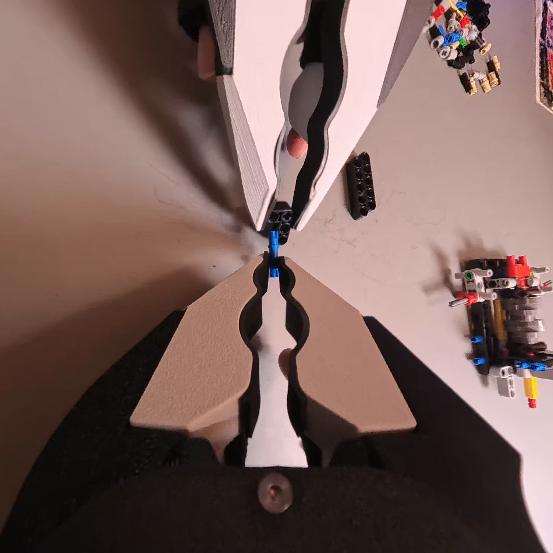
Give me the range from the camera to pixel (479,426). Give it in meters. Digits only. 0.063
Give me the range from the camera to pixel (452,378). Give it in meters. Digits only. 0.213
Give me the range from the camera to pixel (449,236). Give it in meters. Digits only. 0.232
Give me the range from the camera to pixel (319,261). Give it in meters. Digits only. 0.180
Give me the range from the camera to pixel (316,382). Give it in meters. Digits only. 0.072
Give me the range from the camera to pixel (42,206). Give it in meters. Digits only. 0.127
